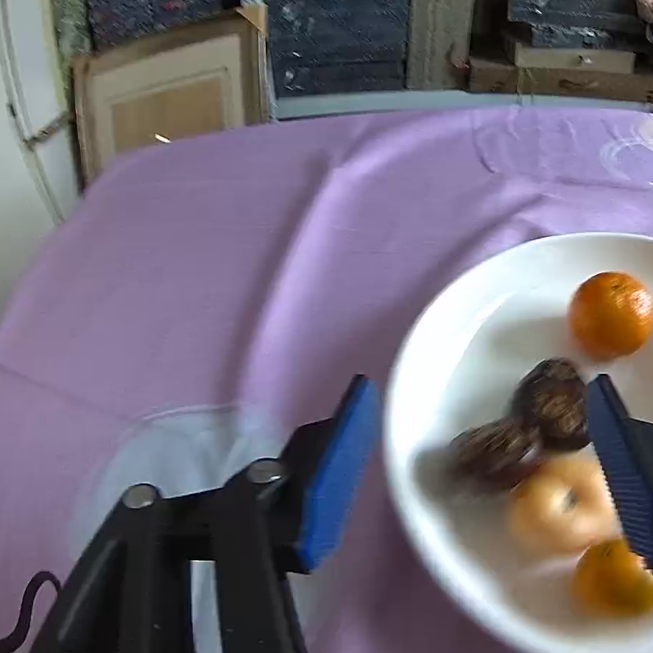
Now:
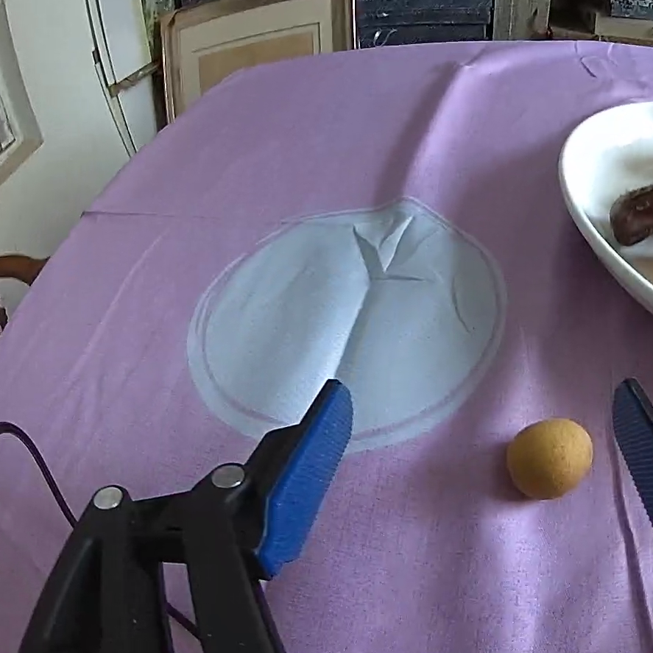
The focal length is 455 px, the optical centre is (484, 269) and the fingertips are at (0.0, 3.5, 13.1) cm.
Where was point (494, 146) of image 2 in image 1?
[346, 306]
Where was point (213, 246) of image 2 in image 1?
[78, 439]
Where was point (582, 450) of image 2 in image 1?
out of view
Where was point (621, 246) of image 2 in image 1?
[457, 497]
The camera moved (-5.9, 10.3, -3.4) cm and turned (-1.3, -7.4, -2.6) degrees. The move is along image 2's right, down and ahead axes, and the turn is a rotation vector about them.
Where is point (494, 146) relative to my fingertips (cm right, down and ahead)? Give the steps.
Same point in image 1: (346, 306)
Lens distortion: small
With the camera's turn undone = (346, 306) rotated by (1.3, 7.4, 2.6) degrees = (407, 290)
Parallax in y = 290 - 146 = 144 px
Pixels from centre = 290 - 269 = 21 px
Depth = (focal length · move down - pixels from centre · move ahead) / parallax = (455 · 10.3 - 21 · (-3.4)) / 144 = (4686.5 - (-71.4)) / 144 = 4757.9 / 144 = 33.0 cm
Right of the camera ≈ 0.7 cm
Down from the camera ≈ -9.2 cm
Offset = (right, down, depth) - fingertips = (0.7, -9.2, 33.0) - (0.0, 3.5, 13.1) = (0.7, -12.7, 19.9) cm
If I closed now, would that point be between the fingertips? no
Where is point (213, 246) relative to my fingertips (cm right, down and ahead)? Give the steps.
Same point in image 1: (78, 439)
Lens distortion: too large to triangulate
Depth ≈ 24.6 cm
Right of the camera ≈ -16.8 cm
Down from the camera ≈ -1.4 cm
Offset = (right, down, depth) - fingertips = (-16.8, -1.4, 24.6) - (0.0, 3.5, 13.1) = (-16.8, -4.9, 11.5) cm
If I closed now, would that point be between the fingertips? no
